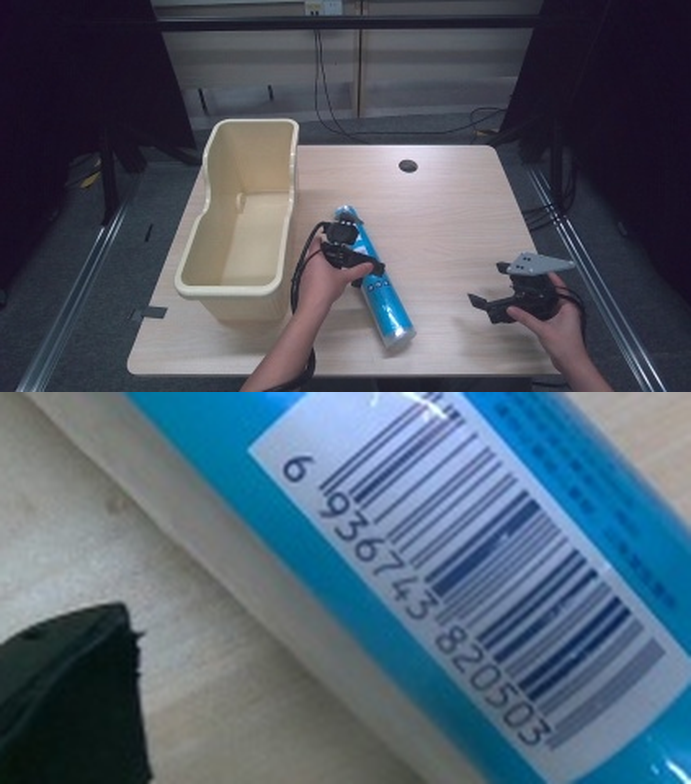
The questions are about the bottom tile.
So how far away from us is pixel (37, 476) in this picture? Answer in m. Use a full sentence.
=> Looking through the camera, pixel (37, 476) is about 0.142 m away.
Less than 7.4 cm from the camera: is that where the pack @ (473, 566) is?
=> No.
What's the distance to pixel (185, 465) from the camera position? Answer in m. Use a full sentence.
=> Pixel (185, 465) appears at a camera distance of 0.103 m.
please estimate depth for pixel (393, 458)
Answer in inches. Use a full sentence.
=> The distance between the lens and pixel (393, 458) is 3.7 in.
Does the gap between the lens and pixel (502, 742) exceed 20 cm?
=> No.
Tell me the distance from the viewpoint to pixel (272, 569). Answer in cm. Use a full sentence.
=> The distance between the lens and pixel (272, 569) is 10.8 cm.
